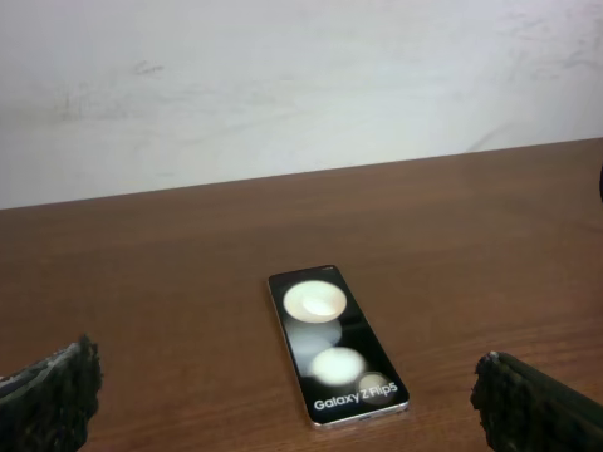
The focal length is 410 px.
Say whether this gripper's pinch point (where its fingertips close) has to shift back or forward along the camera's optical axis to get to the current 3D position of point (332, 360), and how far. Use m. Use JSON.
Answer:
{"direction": "forward", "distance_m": 0.212}

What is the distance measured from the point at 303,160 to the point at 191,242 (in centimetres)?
23.9

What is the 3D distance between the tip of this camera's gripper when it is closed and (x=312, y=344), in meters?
0.23

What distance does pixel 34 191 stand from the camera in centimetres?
57.1

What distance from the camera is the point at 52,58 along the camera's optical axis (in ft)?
1.63

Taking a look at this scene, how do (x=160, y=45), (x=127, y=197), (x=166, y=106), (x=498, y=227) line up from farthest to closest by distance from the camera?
(x=127, y=197), (x=166, y=106), (x=160, y=45), (x=498, y=227)

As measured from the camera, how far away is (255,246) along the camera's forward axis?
46.1 cm

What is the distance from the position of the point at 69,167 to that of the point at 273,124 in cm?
29.3

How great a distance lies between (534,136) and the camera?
70.1cm

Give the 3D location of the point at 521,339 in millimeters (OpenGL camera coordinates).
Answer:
(177, -91, -328)

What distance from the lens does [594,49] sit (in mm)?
646

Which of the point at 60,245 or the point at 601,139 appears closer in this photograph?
the point at 60,245

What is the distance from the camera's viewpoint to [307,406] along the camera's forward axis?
0.904 ft

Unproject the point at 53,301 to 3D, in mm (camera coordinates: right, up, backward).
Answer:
(-240, -74, -388)

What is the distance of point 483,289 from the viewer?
0.38 m

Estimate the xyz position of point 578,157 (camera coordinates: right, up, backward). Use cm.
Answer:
(44.6, 11.0, -65.7)

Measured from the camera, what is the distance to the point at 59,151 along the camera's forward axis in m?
0.55

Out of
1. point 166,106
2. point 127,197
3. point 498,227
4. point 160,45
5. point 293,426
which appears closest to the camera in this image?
point 293,426

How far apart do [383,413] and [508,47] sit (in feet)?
1.91

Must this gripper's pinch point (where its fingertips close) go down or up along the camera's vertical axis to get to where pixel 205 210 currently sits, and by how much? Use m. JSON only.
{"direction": "up", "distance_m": 0.055}

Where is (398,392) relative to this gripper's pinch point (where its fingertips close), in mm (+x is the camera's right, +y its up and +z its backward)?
(69, -81, -186)

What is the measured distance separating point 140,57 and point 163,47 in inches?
1.31

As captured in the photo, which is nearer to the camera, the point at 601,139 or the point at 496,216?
the point at 496,216

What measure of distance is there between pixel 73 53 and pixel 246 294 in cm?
37.9

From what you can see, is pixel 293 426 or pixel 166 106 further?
pixel 166 106

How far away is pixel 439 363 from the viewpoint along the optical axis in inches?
12.17

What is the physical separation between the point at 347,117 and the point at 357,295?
1.069 ft
